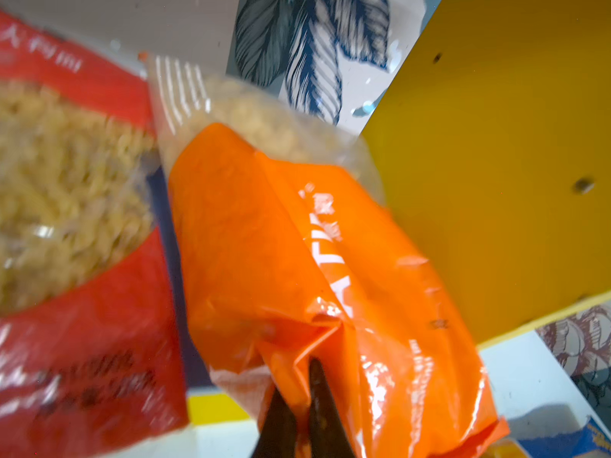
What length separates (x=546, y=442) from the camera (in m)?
0.327

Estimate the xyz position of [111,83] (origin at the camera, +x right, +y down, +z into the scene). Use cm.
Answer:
(-10.8, -7.6, 13.9)

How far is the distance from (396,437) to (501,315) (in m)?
0.076

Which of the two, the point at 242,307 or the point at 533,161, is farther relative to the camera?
the point at 533,161

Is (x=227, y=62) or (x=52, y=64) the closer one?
(x=52, y=64)

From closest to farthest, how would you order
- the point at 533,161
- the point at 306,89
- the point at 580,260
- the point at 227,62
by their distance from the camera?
the point at 580,260 → the point at 533,161 → the point at 227,62 → the point at 306,89

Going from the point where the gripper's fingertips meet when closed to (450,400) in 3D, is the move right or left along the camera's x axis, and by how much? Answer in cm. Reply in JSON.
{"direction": "right", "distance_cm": 6.9}

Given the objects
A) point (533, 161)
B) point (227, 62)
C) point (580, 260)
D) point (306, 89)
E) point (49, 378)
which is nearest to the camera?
point (49, 378)

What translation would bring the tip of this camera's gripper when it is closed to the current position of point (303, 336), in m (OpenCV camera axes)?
(0.002, -0.016, -0.011)

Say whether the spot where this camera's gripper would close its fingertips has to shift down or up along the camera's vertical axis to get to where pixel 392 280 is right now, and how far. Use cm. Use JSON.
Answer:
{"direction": "up", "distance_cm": 2.4}

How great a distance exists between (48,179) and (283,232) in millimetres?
98

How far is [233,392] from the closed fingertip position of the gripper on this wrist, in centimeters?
2.5

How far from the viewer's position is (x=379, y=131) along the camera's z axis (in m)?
0.242

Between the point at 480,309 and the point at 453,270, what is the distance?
2.5 centimetres

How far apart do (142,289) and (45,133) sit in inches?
3.03

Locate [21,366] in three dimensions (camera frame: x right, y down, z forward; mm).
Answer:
(-84, 38, 75)

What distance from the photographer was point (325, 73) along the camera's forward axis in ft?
1.302

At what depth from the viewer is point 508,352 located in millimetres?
455

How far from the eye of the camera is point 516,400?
39.8cm

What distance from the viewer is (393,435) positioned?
0.099m

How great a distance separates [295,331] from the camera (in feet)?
0.279

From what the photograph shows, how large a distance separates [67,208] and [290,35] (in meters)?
0.348

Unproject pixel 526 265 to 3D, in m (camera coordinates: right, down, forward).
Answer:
(0.103, 0.016, 0.123)

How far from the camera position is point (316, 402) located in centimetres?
7.3

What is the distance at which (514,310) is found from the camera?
0.125 m

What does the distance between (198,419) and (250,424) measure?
0.048 meters

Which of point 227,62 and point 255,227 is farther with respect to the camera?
point 227,62
